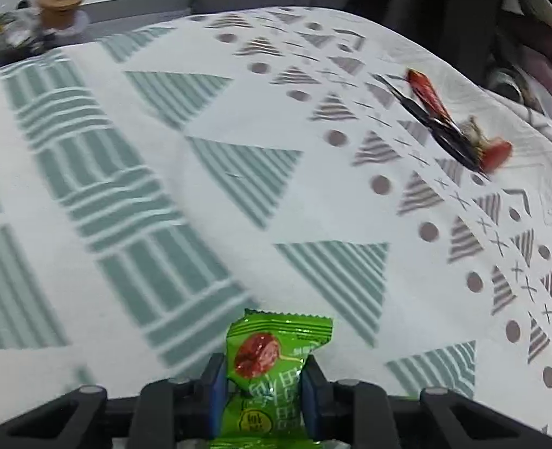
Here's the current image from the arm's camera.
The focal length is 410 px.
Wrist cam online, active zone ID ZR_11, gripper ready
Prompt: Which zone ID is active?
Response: ZR_11

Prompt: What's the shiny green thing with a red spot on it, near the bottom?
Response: A wrapped candy or snack packet

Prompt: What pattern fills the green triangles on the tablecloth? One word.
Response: Stripes

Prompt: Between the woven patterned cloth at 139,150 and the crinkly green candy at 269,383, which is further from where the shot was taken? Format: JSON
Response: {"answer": "woven patterned cloth"}

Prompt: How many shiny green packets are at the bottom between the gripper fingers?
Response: One

